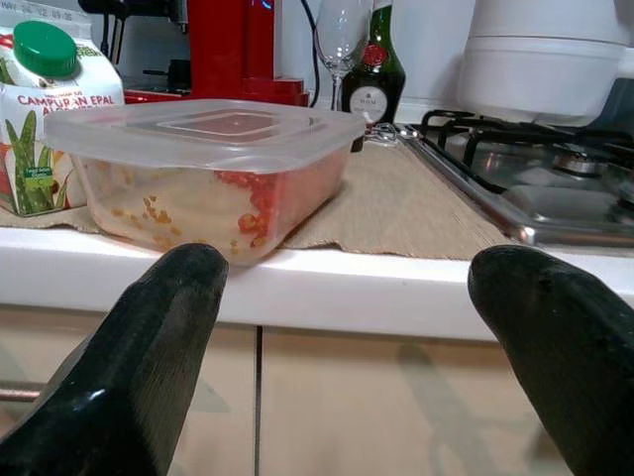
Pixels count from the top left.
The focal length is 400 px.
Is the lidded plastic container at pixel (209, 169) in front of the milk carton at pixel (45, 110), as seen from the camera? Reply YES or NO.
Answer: YES
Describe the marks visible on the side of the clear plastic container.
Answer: The side shows scattered orange-yellow specks and clumpy red patches.
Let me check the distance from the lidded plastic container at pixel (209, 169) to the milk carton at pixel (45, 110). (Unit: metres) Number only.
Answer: 0.112
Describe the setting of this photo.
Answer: It is a kitchen counter with a white edge, partly covered by a brown mat, next to a gas stove.
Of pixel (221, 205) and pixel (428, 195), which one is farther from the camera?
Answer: pixel (428, 195)
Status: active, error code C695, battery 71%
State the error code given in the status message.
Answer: The error code is C695.
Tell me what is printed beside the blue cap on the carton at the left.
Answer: The cap on that carton is green, not blue, and the printed text near it includes the word "CAMPURAN".
